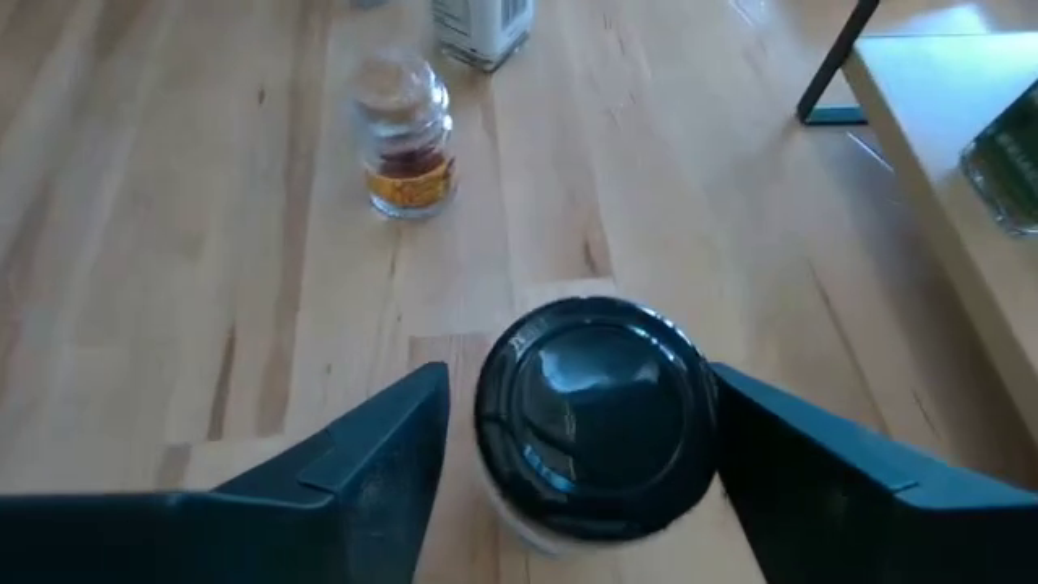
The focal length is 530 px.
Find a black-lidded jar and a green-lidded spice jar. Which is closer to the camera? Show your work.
Black-lidded jar: at (596, 390), depth: about 8.9 cm
Green-lidded spice jar: at (999, 154), depth: about 18.6 cm
Comparison: 8.9 < 18.6
Closer to the camera: black-lidded jar
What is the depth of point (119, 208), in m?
0.23
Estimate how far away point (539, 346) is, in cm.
9.3
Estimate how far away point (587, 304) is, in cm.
9.8
